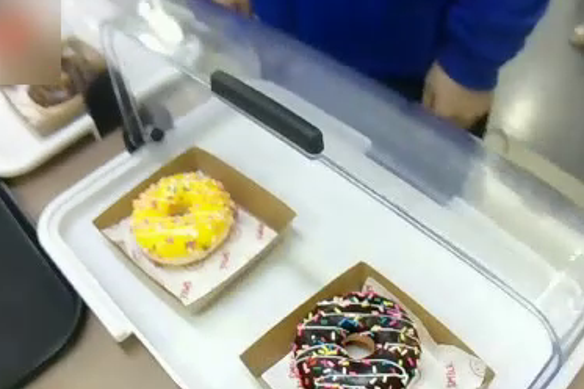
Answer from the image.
To increase the gap between the dark sprinkled donut at pixel column 351, row 383 and the yellow-glazed donut at pixel column 183, row 214 by moving only the dark sprinkled donut at pixel column 351, row 383, do I sweep it left or right in the image? Answer: right
If the items were listed from top to bottom as they appear in the image, would the yellow-glazed donut at pixel column 183, row 214 come before the dark sprinkled donut at pixel column 351, row 383? Answer: yes
A tool is carried from the dark sprinkled donut at pixel column 351, row 383 straight over to the yellow-glazed donut at pixel column 183, row 214. Does it head left or right in the picture? Answer: left
